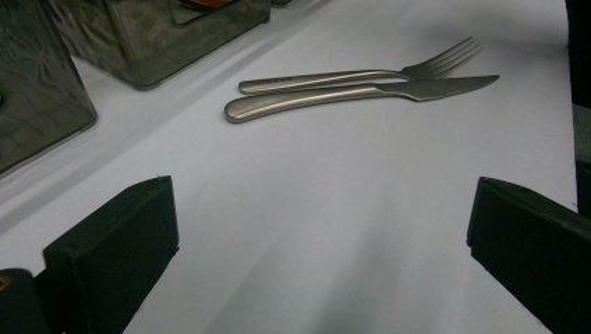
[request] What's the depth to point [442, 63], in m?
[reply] 0.261 meters
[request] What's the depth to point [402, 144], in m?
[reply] 0.193 meters
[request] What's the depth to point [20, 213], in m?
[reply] 0.139 meters
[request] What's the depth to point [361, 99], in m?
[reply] 0.219 meters
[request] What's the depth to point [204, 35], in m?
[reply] 0.220 meters
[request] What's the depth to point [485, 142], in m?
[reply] 0.202 meters
